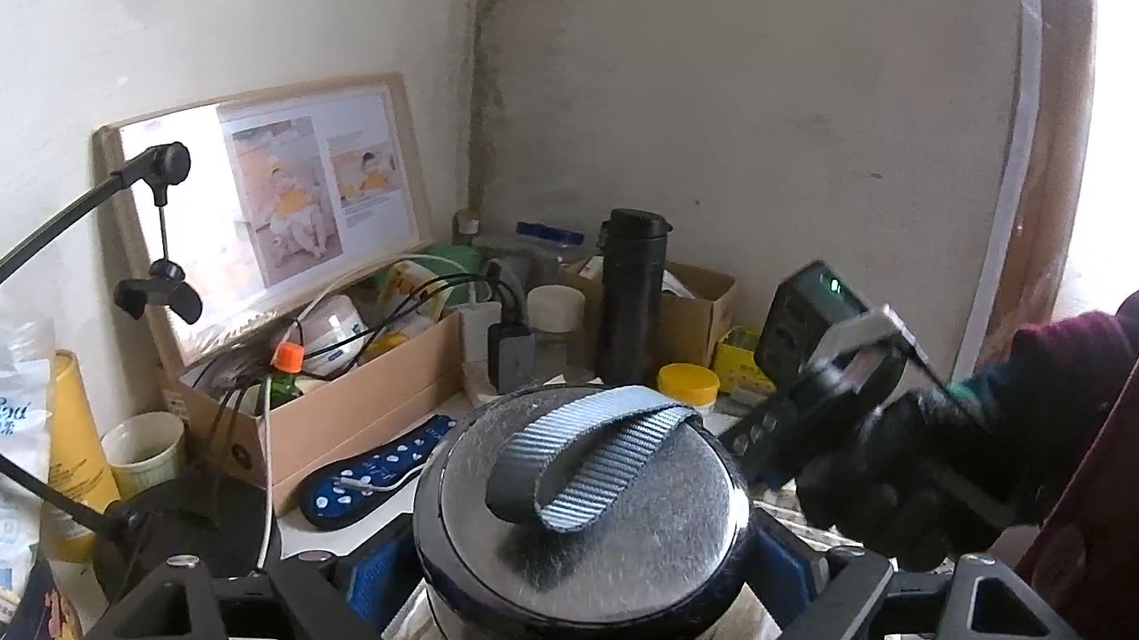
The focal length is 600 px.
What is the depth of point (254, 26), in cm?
46.2
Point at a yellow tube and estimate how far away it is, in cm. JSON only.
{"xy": [79, 453], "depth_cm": 34.1}
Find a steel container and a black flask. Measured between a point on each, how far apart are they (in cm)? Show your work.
Steel container: pixel (580, 613), depth ≈ 10.1 cm
Black flask: pixel (632, 301), depth ≈ 60.6 cm
Gap across the image ≈ 13.1 cm
Depth gap = 60.6 − 10.1 = 50.5 cm
Total distance = √(gap across the image² + depth gap²) = √(13.1² + 50.5²) = 52.2 cm
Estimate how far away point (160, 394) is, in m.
0.482
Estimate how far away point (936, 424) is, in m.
0.259
